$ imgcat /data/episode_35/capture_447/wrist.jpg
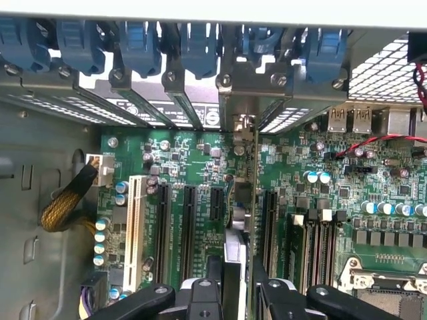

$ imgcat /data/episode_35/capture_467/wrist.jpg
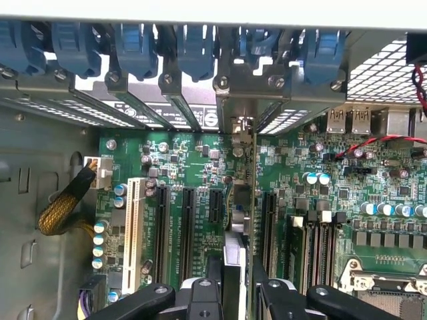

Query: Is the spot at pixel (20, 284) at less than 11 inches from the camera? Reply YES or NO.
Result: YES
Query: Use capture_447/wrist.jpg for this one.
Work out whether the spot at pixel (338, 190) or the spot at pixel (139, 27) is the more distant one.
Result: the spot at pixel (338, 190)
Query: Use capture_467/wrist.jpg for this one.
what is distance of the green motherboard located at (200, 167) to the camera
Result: about 8.2 inches
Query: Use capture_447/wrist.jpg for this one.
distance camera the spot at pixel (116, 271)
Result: about 8.1 inches
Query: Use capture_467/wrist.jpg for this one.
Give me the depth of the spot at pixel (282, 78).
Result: about 3.7 inches
